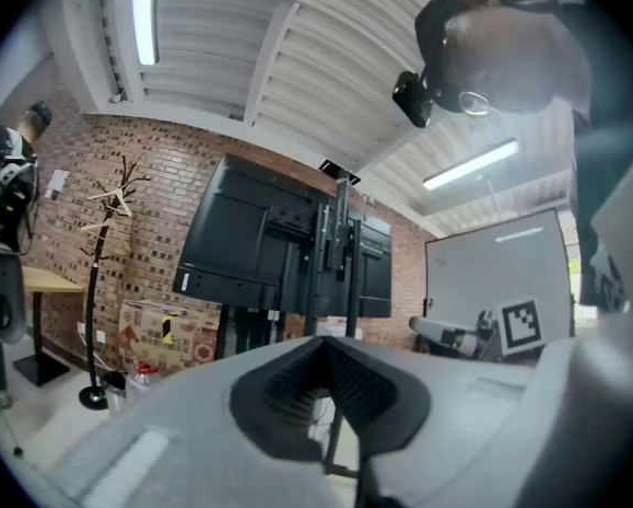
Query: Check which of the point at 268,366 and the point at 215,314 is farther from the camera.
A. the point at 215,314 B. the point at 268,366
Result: A.
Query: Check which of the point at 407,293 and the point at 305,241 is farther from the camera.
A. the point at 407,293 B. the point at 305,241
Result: A.
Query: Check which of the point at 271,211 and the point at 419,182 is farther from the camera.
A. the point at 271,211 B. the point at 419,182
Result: B.
